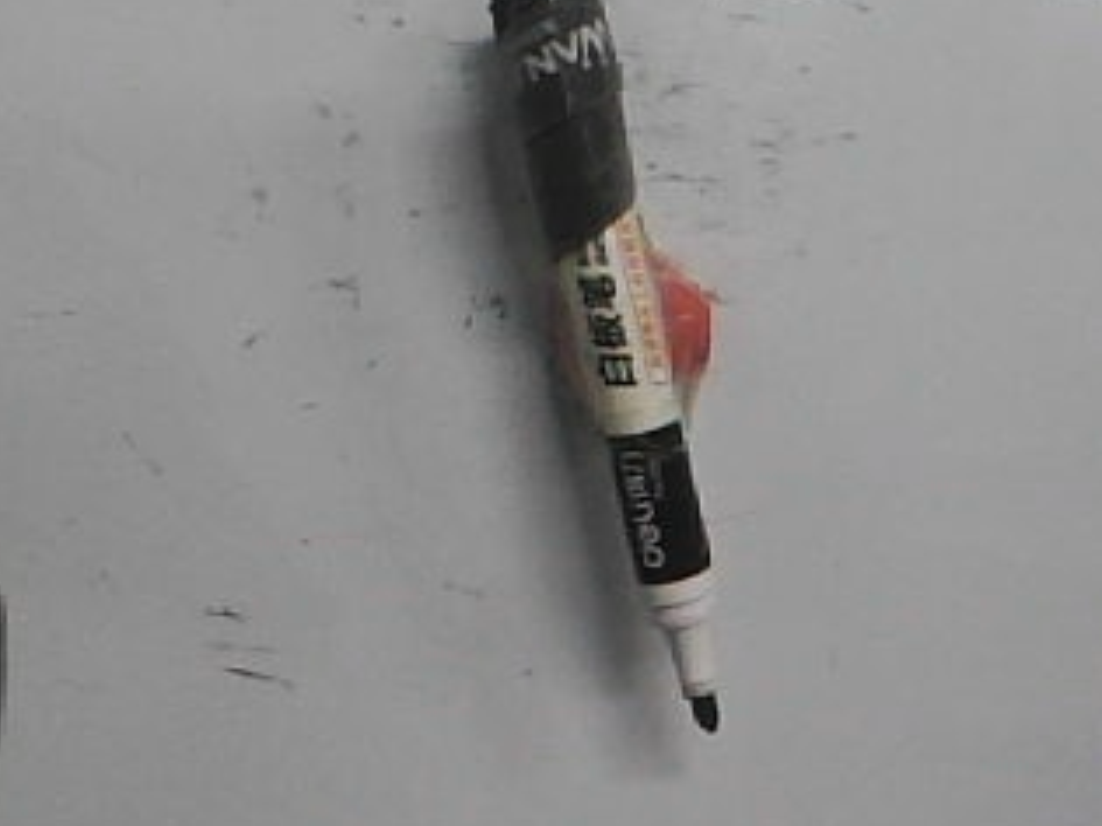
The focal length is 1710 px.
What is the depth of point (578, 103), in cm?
30.3
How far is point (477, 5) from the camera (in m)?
0.33
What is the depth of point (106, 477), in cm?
34.2
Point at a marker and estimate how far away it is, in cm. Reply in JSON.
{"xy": [554, 33], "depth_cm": 30.2}
